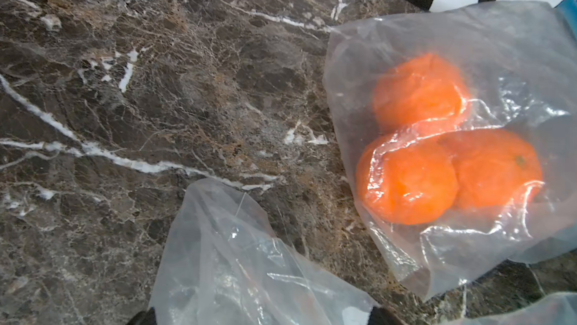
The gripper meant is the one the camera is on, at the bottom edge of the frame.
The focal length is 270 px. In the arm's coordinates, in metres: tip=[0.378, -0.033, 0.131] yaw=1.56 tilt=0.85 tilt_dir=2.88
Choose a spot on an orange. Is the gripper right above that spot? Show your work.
Orange: at (408, 184)
Spot straight below the gripper: (217, 295)
Gap right in the image ≈ 0.128 m
Gap up in the image ≈ 0.070 m
Image right, in the arm's axes = (cos(yaw), sin(yaw)) = (cos(1.56), sin(1.56)) = (0.011, 1.000)
Image up, in the arm's axes = (-sin(yaw), cos(yaw)) = (-1.000, 0.011)
Move = gap right × image right + gap up × image up = 0.128 × (0.011, 1.000) + 0.070 × (-1.000, 0.011) = (-0.069, 0.129) m
New position = tip + move = (0.378, -0.033) + (-0.069, 0.129) = (0.309, 0.096) m
Length of the move = √((-0.069)² + 0.129²) = 0.146 m
Lined up (within 0.02 m)? 0.146 ≥ 0.02, so no
